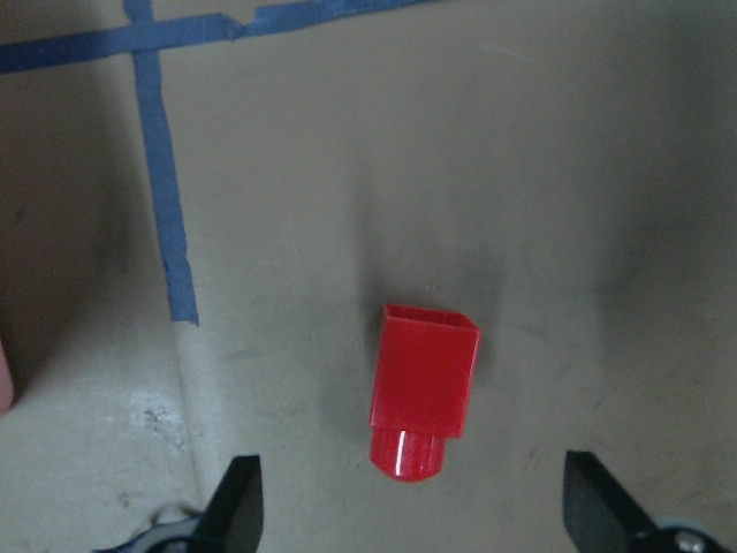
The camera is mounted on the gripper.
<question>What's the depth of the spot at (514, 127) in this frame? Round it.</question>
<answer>~20 centimetres</answer>
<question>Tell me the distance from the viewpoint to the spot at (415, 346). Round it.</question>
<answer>~17 centimetres</answer>
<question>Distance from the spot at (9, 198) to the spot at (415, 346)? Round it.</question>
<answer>~16 centimetres</answer>
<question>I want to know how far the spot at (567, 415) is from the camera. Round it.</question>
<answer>~21 centimetres</answer>
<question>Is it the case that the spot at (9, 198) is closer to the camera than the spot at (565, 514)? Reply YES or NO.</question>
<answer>NO</answer>
